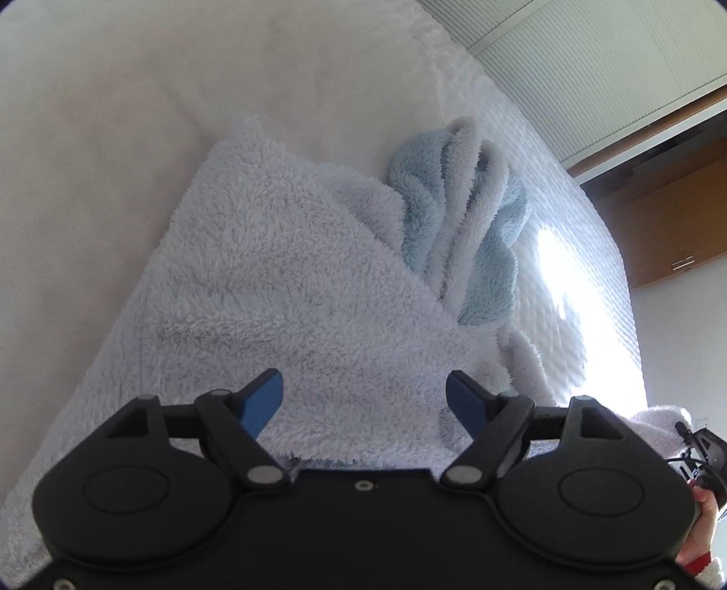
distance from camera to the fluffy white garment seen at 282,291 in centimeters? roughly 23.5 cm
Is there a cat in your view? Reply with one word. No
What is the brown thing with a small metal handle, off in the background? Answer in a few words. A wooden cabinet door or drawer
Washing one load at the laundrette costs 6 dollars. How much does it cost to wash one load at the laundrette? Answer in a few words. 6 dollars
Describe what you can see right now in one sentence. A fluffy pale garment with a blue and white fuzzy bundle beside it lies on a white surface in front of my black gripper, with a brown wooden panel in the upper right corner.
